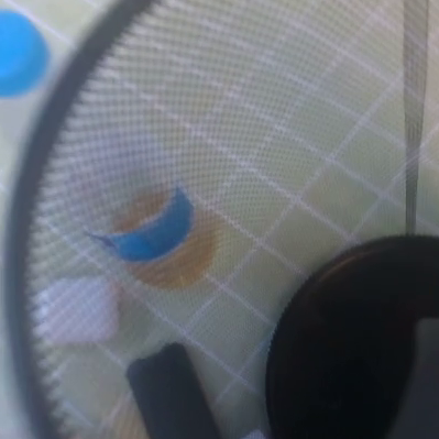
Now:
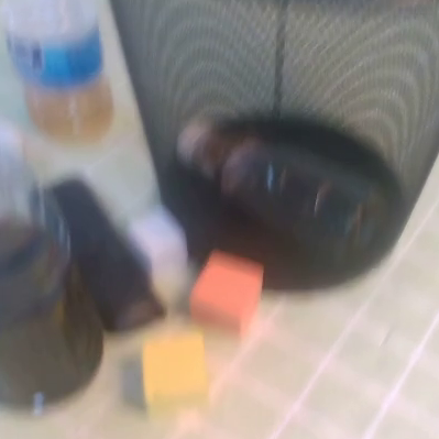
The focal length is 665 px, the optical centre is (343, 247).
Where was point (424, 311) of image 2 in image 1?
out of view
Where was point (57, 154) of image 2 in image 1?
[157, 302]
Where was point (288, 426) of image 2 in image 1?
out of view
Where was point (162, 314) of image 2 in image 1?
out of view
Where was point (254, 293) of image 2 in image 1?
out of view
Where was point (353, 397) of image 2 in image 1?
out of view
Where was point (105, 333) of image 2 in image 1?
out of view
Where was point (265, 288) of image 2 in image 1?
out of view
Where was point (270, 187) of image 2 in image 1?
hidden
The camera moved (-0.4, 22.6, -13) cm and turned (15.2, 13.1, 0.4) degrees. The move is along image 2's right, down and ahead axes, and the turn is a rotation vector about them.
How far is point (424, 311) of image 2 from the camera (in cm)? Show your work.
In image 1: out of view, so can't triangulate
Depth ~ 47.4 cm
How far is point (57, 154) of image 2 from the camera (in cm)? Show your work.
In image 1: (157, 302)
Lens distortion: small
With the camera's turn undone = (157, 302) rotated by (-15.2, -13.1, -0.4) degrees = (-40, 507)
Disparity in y = 507 - 154 = 353 px
Pixels from centre = 507 - 247 = 260 px
Depth = (focal length * move down - pixels from centre * move ahead) / disparity = (665 * 22.6 - 260 * (-13)) / 353 = (15029 - (-3380)) / 353 = 18409 / 353 = 52.2 cm
